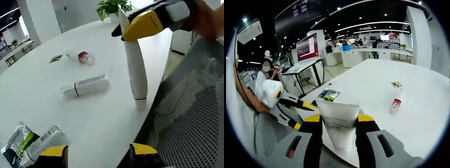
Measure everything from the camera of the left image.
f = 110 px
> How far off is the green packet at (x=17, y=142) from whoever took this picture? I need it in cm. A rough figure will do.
It's roughly 15 cm from the lens.
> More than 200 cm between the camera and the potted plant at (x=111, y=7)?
no
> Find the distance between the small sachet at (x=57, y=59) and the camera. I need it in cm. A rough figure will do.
I'd estimate 47 cm.
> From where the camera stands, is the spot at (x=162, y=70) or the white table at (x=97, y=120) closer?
It looks like the white table at (x=97, y=120) is nearer.
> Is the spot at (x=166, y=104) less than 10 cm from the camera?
no
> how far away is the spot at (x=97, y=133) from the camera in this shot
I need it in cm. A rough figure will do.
It's about 18 cm away.
